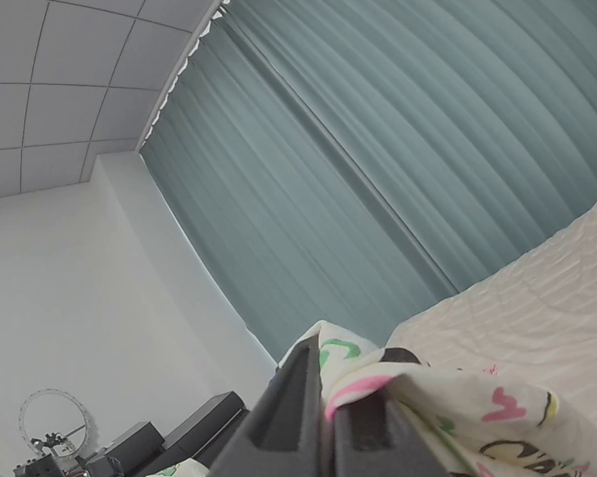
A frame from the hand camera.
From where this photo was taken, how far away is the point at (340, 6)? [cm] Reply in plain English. The point at (340, 6) is at a depth of 135.7 cm.
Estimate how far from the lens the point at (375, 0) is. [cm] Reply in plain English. The point at (375, 0) sits 124.7 cm from the camera.
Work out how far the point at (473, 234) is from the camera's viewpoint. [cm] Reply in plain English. The depth of the point at (473, 234) is 142.3 cm.
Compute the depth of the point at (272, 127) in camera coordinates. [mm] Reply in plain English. The camera is separated from the point at (272, 127) by 1855 mm.
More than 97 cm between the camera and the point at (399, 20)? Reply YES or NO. YES
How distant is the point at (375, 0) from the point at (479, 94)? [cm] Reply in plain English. distance from the point at (479, 94) to the point at (375, 0) is roughly 78.9 cm
